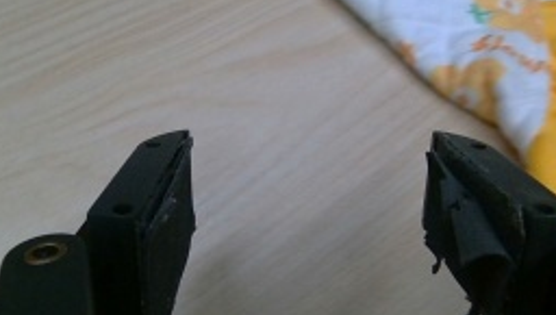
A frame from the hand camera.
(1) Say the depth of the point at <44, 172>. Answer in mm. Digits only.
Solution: 134
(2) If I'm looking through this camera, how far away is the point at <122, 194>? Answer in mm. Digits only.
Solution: 73
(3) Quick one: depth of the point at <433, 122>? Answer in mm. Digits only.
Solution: 144
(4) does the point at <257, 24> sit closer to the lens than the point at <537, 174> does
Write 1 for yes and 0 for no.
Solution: 0
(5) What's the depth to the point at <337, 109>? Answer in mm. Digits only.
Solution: 146
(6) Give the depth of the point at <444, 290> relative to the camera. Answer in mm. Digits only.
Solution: 120
